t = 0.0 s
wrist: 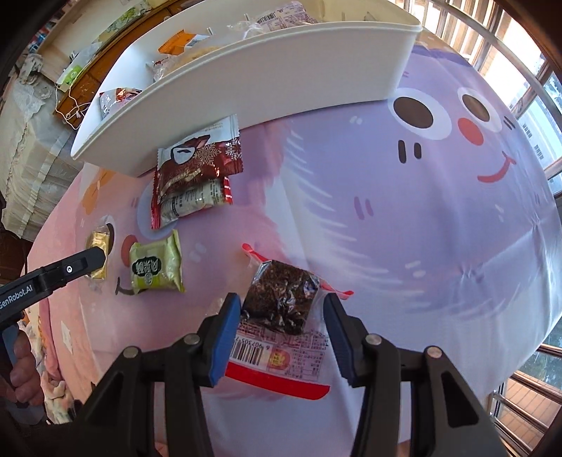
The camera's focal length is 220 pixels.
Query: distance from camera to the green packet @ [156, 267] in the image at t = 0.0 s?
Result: 5.8 inches.
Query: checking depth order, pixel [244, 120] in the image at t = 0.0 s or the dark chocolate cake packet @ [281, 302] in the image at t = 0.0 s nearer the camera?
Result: The dark chocolate cake packet @ [281, 302] in the image at t = 0.0 s.
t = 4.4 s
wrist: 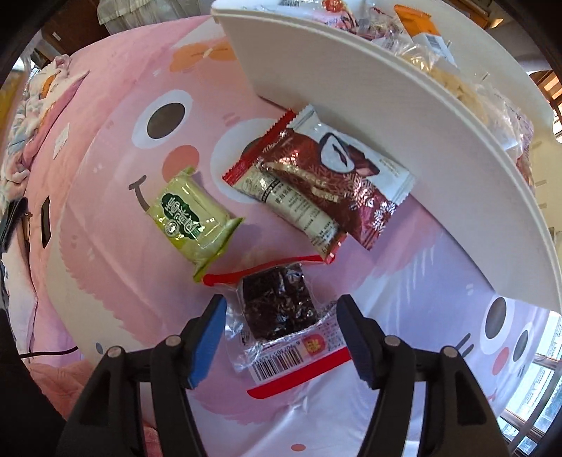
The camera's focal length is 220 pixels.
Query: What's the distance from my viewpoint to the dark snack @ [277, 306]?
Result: 4.7 inches.
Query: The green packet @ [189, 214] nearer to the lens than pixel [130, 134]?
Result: Yep.
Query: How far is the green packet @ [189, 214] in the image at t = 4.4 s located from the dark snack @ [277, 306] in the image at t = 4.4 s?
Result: 3.1 inches.
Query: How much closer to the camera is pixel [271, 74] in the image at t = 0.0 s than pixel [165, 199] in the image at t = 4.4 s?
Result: 0.8 inches.
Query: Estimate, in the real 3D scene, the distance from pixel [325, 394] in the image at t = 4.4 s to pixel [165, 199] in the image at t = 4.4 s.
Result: 7.1 inches.
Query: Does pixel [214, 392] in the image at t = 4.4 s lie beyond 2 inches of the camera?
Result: Yep.
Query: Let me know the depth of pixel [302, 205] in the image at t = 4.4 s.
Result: 4.8 inches.
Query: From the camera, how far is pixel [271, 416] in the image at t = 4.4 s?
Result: 4.9 inches.
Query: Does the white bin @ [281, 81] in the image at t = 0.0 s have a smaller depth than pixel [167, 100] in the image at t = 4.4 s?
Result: Yep.
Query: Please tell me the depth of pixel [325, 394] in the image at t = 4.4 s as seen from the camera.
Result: 5.0 inches.
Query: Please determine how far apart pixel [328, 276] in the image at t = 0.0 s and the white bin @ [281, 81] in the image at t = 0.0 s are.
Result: 5.4 inches.
